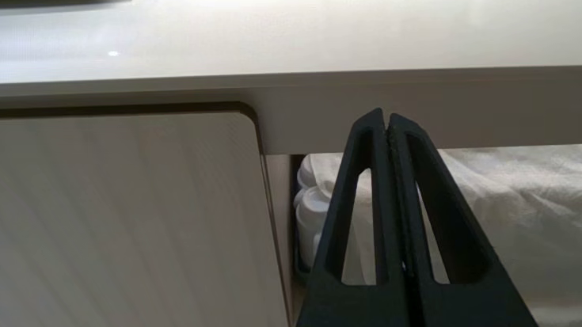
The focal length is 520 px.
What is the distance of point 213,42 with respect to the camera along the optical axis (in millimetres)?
486

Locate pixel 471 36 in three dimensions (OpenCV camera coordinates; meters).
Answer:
(0.170, -0.120, 0.467)

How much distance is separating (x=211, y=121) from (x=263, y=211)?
13.4 centimetres

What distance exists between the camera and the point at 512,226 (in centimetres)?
75.3

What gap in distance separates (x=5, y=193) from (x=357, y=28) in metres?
0.396

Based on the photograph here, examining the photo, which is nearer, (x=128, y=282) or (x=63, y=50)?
(x=63, y=50)

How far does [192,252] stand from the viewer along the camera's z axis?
61.8 centimetres

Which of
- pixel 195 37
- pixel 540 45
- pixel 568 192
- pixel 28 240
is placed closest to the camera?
pixel 540 45

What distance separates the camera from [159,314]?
2.377 ft

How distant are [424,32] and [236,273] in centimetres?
36.6

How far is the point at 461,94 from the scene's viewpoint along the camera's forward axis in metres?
0.450

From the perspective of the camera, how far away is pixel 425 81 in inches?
17.45

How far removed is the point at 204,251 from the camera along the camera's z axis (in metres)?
0.615

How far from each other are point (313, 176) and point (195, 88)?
0.362 m

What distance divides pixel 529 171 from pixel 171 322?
22.43 inches

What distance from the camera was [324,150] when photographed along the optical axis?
1.678 feet

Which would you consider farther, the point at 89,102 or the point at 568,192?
the point at 568,192

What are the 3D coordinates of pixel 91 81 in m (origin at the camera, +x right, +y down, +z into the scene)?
(-0.169, -0.070, 0.456)

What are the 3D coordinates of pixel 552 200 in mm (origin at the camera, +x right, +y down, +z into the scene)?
(392, 56, 737)

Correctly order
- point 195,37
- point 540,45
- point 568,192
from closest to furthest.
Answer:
point 540,45
point 195,37
point 568,192

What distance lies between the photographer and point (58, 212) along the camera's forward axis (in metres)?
0.573

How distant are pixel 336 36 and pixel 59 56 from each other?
0.253m

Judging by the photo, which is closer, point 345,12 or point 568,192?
point 345,12
